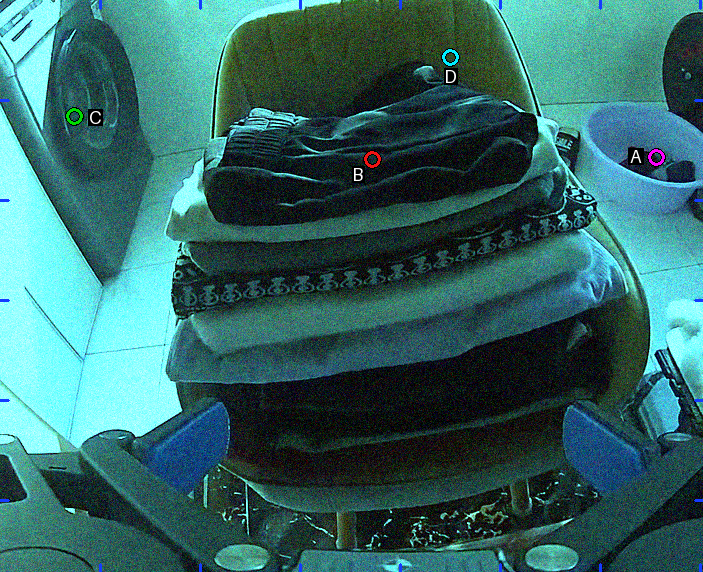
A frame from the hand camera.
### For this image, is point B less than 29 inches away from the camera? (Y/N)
Y

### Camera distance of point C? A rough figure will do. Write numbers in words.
fifty inches

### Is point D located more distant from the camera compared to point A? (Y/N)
N

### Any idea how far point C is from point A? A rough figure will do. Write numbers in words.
seventy-two inches

